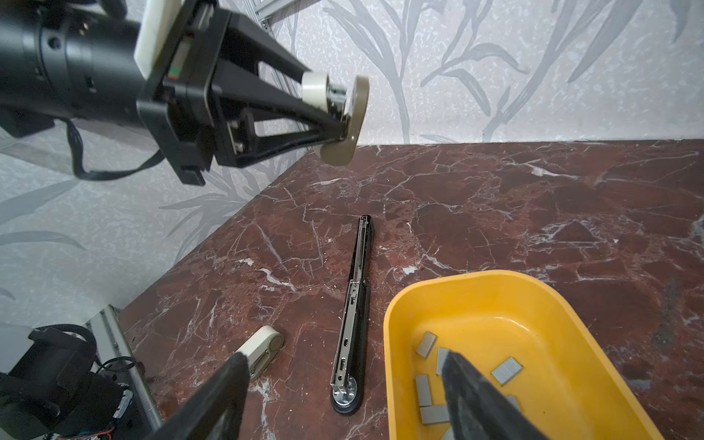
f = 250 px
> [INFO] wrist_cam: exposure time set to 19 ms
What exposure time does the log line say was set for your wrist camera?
19 ms
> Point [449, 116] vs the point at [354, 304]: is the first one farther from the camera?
Yes
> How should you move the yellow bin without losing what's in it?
Keep it level and move slowly
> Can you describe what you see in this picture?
A black robot arm holds a cream-coloured item above a reddish-brown marbled surface, where there is a yellow bin with small grey blocks, a long black and silver object and another cream item.
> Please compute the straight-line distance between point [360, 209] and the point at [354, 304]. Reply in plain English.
23.7 cm
